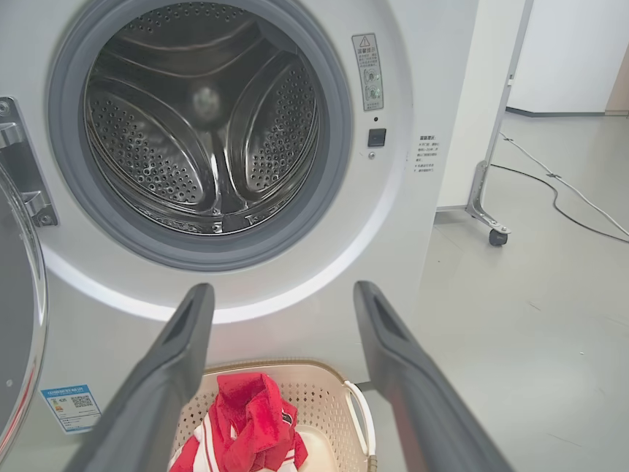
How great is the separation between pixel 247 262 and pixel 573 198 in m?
1.45

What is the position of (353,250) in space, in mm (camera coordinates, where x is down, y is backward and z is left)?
(19, -456, -50)

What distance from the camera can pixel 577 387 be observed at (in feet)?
2.15

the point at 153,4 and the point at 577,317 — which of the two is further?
the point at 577,317

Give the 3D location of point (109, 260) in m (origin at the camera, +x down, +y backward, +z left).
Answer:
(0.029, -0.385, 0.232)

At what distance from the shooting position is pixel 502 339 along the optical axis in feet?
2.47

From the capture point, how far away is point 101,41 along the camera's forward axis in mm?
282

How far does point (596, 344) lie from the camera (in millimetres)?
751

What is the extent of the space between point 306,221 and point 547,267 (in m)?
0.85

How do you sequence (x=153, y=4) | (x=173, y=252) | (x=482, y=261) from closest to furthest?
(x=153, y=4), (x=173, y=252), (x=482, y=261)

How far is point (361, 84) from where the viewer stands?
365 mm

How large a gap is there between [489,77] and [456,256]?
1.580ft

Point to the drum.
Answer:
(204, 142)

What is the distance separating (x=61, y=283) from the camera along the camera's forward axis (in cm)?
36.2

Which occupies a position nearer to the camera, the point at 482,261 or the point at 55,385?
the point at 55,385

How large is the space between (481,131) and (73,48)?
1.03m

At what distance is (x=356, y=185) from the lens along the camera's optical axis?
0.42m

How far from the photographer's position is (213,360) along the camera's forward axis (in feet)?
1.56
